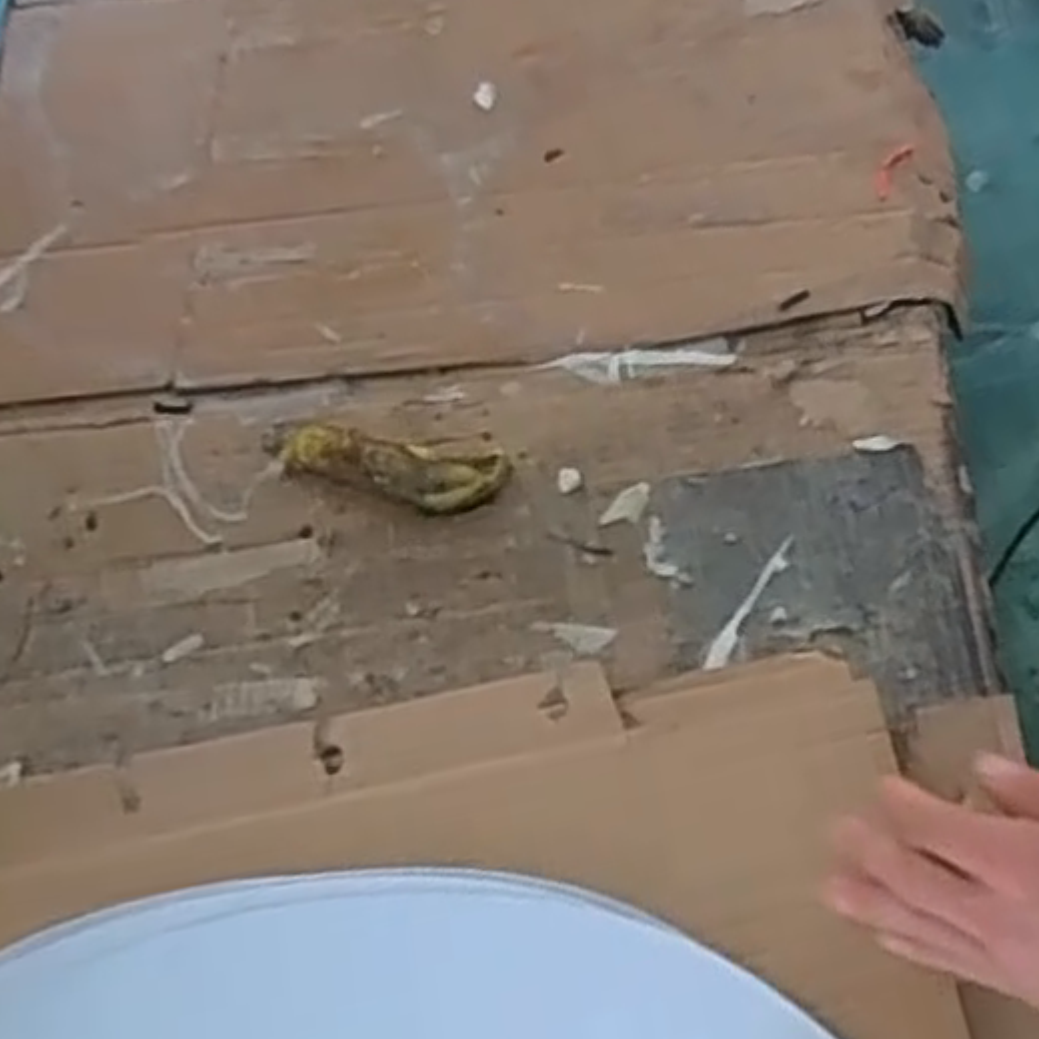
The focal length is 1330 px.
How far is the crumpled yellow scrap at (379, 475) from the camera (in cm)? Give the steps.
Edges: (276, 452), (506, 484)
Real size ~ 13.6 cm
Size in the image = sqrt((506 - 276)**2 + (484 - 452)**2) = 232 px
Depth = focal length * real size / size in the image = 1330 * 13.6 / 232 = 78.0 cm
